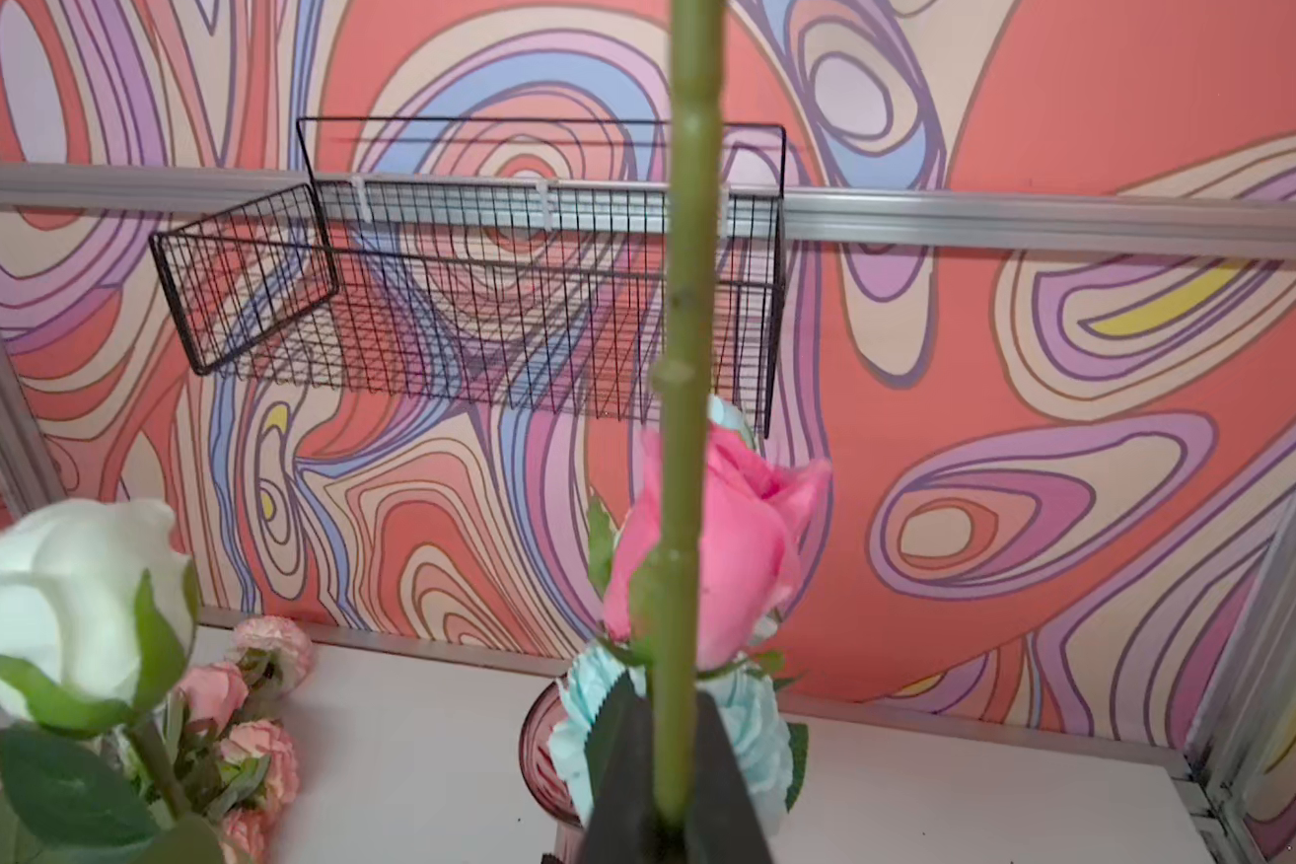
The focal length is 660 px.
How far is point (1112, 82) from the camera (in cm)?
43.4
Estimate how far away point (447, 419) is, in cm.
63.8
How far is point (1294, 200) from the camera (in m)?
0.436
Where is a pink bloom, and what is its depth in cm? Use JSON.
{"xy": [254, 738], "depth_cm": 53.6}
